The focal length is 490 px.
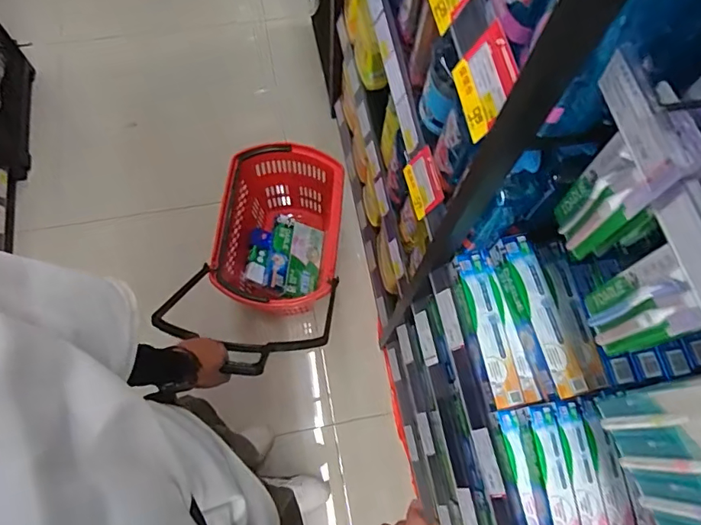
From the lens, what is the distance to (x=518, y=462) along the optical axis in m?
0.675

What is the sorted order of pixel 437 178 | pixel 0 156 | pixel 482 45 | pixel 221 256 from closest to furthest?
pixel 482 45 → pixel 437 178 → pixel 221 256 → pixel 0 156

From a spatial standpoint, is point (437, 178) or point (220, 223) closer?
point (437, 178)

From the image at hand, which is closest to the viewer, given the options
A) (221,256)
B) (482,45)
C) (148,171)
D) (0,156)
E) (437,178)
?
(482,45)

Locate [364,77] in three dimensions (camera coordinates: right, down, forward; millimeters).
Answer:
(36, -471, 1240)

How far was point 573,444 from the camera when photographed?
2.097ft

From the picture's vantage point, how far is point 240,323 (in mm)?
1340

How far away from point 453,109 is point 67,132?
1.569 meters

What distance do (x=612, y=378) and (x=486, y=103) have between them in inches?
17.61

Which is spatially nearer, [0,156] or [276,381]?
[276,381]

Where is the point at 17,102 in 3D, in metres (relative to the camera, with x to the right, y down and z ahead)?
(-1.119, -0.537, 1.638)

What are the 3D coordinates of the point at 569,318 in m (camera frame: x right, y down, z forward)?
(0.332, 0.085, 0.741)

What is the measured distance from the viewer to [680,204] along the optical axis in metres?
0.329

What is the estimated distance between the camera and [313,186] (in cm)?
145.2

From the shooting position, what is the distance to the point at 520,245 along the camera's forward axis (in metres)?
0.710

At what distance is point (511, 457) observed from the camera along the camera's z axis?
0.683 metres

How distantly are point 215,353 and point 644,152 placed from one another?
0.635 meters

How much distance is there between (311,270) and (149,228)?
0.597 m

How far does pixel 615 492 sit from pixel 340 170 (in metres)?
1.011

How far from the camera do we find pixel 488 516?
0.826m

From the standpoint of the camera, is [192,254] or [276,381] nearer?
[276,381]

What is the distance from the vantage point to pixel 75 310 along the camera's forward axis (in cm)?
45.4

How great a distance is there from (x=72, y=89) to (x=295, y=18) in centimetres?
90.8
